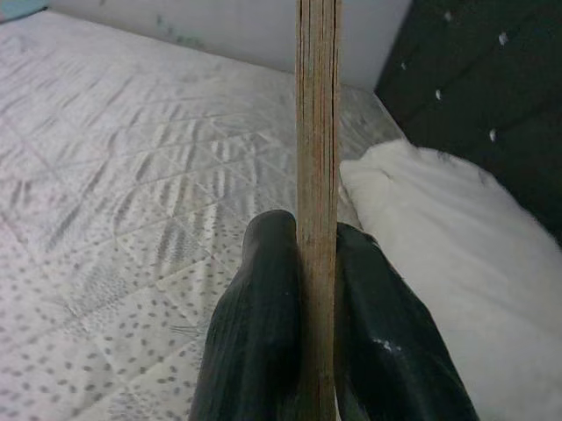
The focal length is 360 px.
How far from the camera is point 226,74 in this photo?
1.133 m

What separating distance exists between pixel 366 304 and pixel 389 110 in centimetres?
127.6

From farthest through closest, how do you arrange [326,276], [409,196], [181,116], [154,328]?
1. [181,116]
2. [409,196]
3. [154,328]
4. [326,276]

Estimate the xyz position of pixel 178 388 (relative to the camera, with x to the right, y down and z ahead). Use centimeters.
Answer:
(-11.4, 19.2, 38.1)

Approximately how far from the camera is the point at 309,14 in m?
0.077

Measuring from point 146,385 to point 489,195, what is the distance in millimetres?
589

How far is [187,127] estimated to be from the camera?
2.645 feet

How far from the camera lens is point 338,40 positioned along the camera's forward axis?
7.8 cm

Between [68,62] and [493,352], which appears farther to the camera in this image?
[68,62]

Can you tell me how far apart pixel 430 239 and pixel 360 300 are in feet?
1.582

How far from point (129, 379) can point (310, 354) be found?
374 mm

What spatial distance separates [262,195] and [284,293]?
0.636 m

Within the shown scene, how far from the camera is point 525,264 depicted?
46.5 centimetres

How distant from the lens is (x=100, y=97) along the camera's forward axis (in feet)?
2.615

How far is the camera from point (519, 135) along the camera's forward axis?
73.0 centimetres

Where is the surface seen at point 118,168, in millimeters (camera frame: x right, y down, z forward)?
(-295, -76, 628)

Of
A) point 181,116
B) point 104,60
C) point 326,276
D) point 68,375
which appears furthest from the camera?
point 104,60

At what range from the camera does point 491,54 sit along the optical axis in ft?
2.726

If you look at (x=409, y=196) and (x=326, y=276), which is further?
(x=409, y=196)

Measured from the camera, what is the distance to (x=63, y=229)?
497 mm

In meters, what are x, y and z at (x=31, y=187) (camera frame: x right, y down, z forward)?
(-0.390, -0.037, 0.540)

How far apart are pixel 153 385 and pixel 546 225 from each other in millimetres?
702
